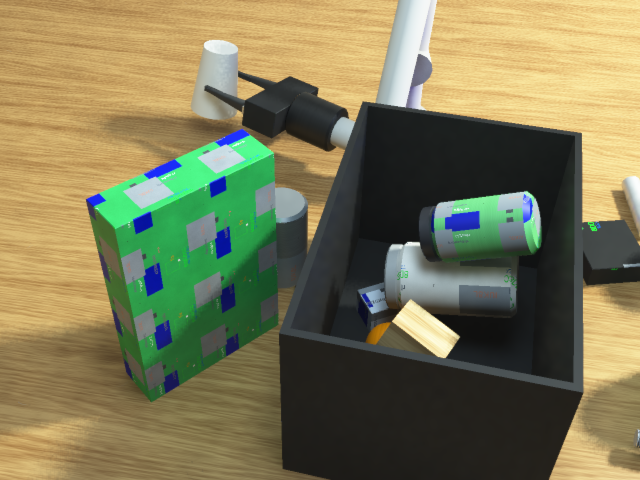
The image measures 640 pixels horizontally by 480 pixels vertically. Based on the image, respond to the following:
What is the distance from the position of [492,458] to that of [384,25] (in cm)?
103.1

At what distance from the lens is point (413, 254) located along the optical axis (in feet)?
3.011

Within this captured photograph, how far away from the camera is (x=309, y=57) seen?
4.842 feet

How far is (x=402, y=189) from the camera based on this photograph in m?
1.039

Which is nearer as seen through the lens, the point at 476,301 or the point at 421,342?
the point at 421,342

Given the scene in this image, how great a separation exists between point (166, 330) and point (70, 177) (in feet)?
1.476

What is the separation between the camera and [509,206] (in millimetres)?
826

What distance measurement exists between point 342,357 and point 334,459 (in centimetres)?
16.4

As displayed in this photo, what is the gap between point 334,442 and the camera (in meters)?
0.794

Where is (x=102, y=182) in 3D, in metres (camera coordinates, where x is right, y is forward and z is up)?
(-0.325, 1.198, 0.086)

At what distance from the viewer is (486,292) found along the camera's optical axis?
886 millimetres

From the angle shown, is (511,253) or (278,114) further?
(278,114)

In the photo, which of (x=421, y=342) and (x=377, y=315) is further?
(x=377, y=315)

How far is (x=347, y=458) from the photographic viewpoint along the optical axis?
808 mm

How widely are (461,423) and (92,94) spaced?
0.926 m

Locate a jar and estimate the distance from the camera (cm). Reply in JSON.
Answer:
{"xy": [480, 228], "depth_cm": 83.4}

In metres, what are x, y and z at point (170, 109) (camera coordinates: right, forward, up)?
(-0.250, 1.343, 0.219)

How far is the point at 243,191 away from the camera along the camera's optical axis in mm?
818
